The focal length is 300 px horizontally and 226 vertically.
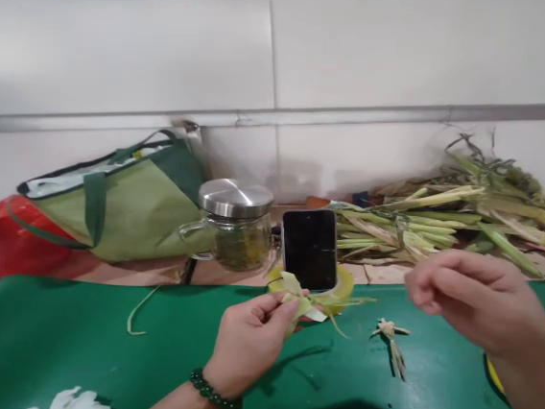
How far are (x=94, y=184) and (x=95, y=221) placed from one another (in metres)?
0.069

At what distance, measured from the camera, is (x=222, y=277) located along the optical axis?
48.3 cm

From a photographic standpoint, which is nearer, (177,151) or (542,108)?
(177,151)

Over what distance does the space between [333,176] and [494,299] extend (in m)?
0.583

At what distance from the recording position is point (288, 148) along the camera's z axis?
2.241 feet

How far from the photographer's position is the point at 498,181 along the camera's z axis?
0.593m

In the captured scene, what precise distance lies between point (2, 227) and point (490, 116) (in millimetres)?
949

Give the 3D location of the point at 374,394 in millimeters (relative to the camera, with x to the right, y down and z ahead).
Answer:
(109, 266, 267)

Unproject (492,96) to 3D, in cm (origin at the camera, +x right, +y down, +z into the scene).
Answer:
(42.2, -26.6, 62.2)

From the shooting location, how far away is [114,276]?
515 mm

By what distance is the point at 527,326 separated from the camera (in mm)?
165

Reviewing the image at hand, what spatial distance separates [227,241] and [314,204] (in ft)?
1.195

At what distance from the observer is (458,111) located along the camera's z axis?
2.034 ft

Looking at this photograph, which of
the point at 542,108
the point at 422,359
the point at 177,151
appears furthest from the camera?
the point at 542,108

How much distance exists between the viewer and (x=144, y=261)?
567 mm

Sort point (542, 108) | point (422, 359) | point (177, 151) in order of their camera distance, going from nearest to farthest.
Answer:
point (422, 359) < point (177, 151) < point (542, 108)

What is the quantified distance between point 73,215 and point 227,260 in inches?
9.14

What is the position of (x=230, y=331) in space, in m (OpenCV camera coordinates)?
(-0.037, 0.145, 0.238)

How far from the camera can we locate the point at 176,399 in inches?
7.96

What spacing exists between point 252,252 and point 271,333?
253 mm

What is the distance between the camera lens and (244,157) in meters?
0.684

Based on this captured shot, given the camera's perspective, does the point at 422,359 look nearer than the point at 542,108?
Yes
